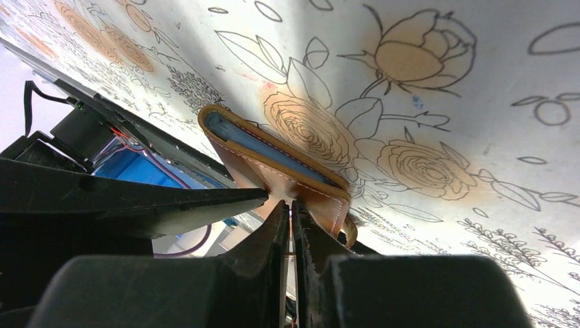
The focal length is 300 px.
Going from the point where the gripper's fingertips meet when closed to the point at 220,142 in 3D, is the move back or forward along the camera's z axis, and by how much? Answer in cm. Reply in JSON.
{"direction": "back", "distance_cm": 1.9}

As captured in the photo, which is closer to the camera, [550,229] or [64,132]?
[550,229]

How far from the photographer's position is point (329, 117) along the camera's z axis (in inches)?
3.54

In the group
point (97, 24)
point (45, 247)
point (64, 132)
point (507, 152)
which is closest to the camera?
point (507, 152)

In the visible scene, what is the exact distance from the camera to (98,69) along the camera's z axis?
223mm

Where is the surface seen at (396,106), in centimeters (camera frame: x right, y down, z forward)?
(2.4, -1.4, 6.9)

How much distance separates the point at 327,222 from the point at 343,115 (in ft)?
0.23

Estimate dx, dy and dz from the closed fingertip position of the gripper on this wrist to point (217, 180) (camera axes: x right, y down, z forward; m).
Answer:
(-0.084, -0.003, 0.181)

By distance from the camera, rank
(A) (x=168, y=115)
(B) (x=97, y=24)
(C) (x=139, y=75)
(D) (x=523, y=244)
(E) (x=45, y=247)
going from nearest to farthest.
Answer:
(D) (x=523, y=244), (E) (x=45, y=247), (B) (x=97, y=24), (C) (x=139, y=75), (A) (x=168, y=115)

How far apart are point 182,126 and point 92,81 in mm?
145

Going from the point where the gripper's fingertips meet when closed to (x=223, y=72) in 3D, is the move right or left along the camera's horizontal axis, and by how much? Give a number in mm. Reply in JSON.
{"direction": "left", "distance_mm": 24}

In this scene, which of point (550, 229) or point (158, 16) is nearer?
point (550, 229)

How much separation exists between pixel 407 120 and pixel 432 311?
5.0 centimetres

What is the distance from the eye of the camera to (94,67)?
9.11 inches

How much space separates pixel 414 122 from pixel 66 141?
46.8cm

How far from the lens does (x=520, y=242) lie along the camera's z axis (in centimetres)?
8.5

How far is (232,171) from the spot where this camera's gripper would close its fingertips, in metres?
0.04

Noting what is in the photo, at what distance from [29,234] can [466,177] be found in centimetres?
15.1

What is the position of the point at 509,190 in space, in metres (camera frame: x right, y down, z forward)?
(0.051, 0.006, 0.070)

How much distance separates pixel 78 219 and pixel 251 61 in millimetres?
92

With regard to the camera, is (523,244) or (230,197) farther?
(230,197)

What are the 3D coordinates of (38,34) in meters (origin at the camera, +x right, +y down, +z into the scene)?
(-0.219, -0.114, 0.252)

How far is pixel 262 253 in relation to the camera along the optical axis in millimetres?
80

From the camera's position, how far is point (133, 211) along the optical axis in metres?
0.12

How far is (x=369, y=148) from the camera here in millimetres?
91

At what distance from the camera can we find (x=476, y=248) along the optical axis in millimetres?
103

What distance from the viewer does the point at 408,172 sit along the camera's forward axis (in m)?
0.09
